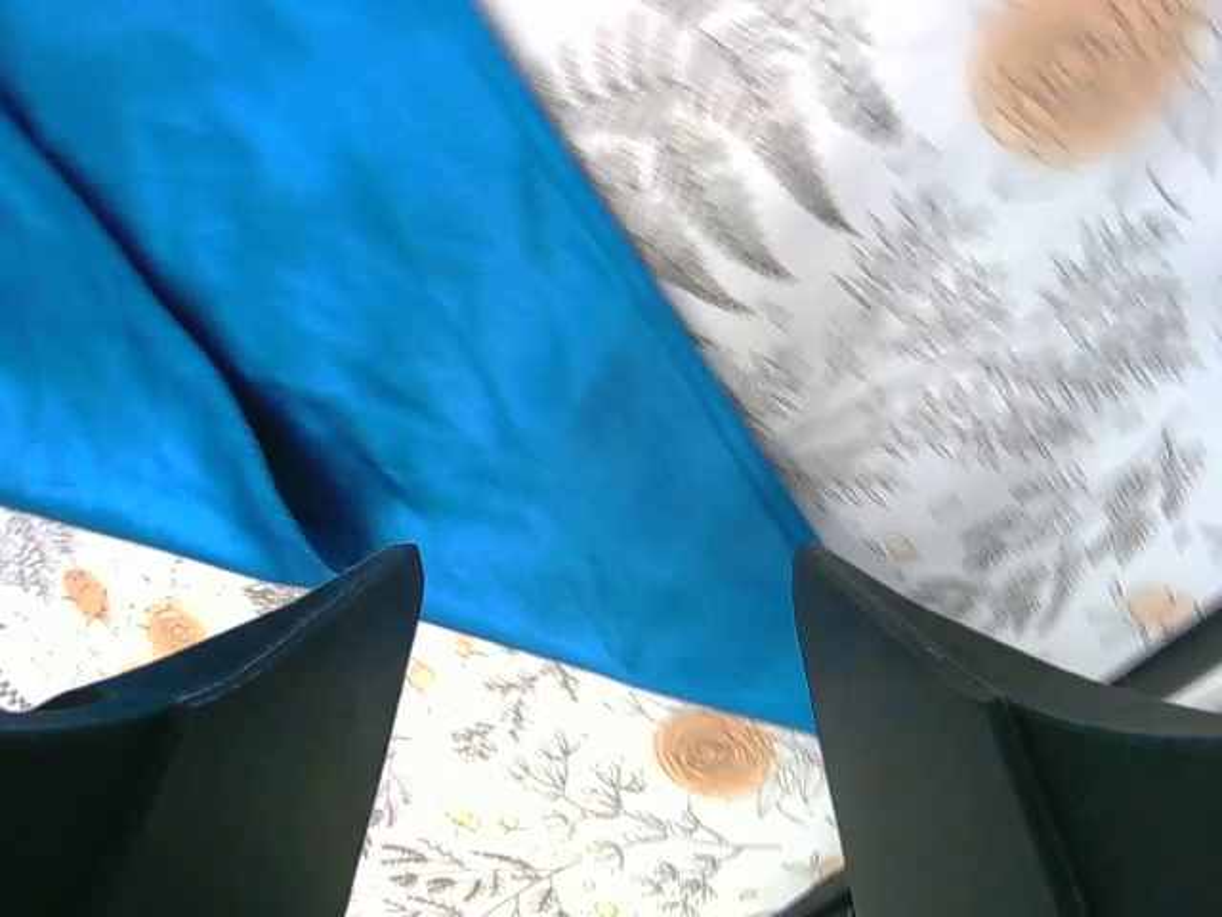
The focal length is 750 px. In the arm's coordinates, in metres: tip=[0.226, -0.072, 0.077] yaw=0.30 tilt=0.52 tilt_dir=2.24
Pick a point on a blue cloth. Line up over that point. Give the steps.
Blue cloth: pixel (333, 314)
Spot straight below the gripper: (654, 450)
Error right in the picture ≈ -0.092 m
Error up in the picture ≈ 0.034 m
Picture right, in the arm's axes = (cos(yaw), sin(yaw)) = (cos(0.30), sin(0.30)) = (0.955, 0.296)
Picture up, in the arm's axes = (-sin(yaw), cos(yaw)) = (-0.296, 0.955)
Move = error right * picture right + error up * picture up = -0.092 * (0.955, 0.296) + 0.034 * (-0.296, 0.955) = (-0.098, 0.005) m
Target = tip + move = (0.226, -0.072) + (-0.098, 0.005) = (0.128, -0.067) m
Distance to move = sqrt((-0.098)^2 + 0.005^2) = 0.098 m
Lined up before the move (within 0.02 m)? 0.098 >= 0.02, so no
